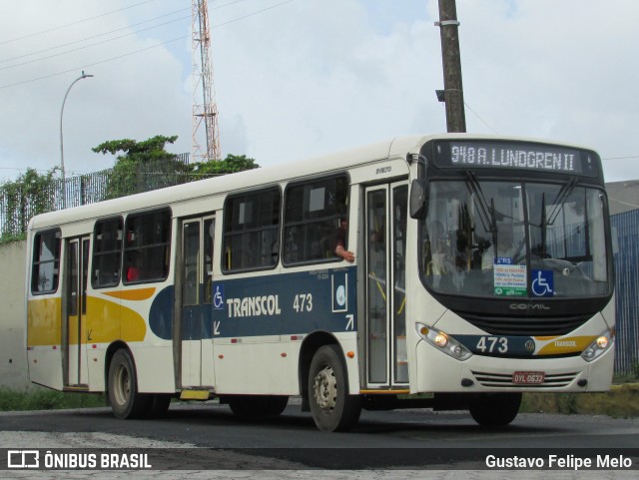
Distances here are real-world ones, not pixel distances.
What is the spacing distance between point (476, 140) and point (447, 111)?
5.44 metres

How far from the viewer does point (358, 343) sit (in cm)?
1402

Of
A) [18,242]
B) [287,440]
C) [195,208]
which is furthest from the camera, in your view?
[18,242]

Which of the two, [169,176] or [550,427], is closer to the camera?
[550,427]

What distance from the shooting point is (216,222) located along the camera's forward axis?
17.1m

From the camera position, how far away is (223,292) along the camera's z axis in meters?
16.8

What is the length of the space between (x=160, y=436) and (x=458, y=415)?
577cm

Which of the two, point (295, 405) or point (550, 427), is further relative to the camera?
point (295, 405)

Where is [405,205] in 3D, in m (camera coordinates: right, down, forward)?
(0.91, -0.37, 13.69)

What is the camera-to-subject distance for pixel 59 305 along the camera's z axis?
20.8m

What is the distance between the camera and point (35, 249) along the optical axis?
21.9 metres

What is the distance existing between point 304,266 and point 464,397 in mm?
2411

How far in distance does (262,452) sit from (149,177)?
61.7 feet

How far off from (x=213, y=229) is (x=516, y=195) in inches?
194

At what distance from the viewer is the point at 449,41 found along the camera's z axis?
64.7 ft

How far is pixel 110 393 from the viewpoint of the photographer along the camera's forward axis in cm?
1955

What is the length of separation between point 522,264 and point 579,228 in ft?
3.19

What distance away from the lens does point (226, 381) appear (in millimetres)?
16594

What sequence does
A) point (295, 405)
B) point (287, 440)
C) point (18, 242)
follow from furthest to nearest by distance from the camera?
point (18, 242) → point (295, 405) → point (287, 440)

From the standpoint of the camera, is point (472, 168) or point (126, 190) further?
point (126, 190)

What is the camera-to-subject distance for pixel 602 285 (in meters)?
14.1

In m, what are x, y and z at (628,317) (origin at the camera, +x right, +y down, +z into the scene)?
(4.51, 1.14, 18.97)

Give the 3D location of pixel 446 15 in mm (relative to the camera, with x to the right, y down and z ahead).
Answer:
(1949, -3440, 19922)
